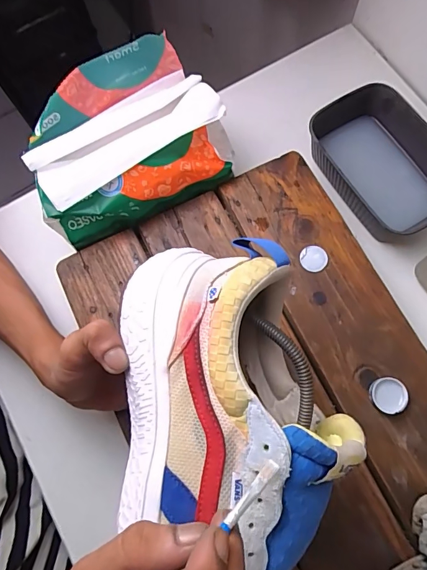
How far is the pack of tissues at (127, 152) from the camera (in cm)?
39.6
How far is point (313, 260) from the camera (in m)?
0.391
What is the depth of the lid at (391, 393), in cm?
35.4
